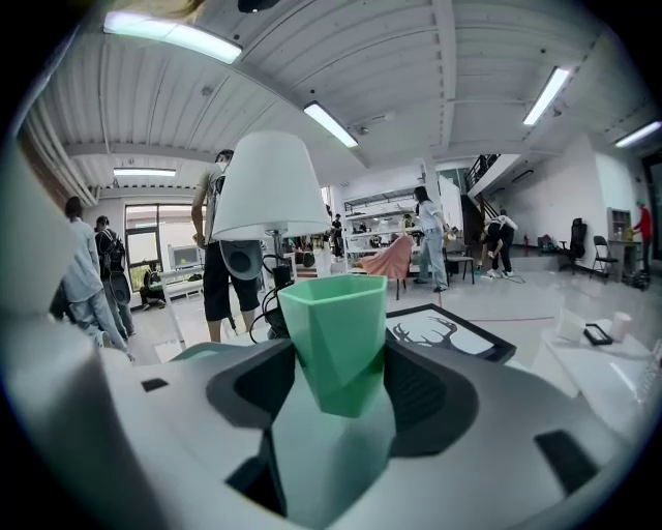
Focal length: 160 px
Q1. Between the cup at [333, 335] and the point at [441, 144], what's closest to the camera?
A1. Closer: the cup at [333, 335]

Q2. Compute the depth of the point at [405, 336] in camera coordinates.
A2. Somewhere near 227 mm.

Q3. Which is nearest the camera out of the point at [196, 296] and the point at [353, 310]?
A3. The point at [353, 310], by the look of it.

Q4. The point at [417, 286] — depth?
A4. Looks like 2513 mm.

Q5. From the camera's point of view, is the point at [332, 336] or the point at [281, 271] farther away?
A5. The point at [281, 271] is the more distant one.

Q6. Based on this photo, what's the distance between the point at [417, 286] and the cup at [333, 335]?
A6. The distance is about 2841 mm.

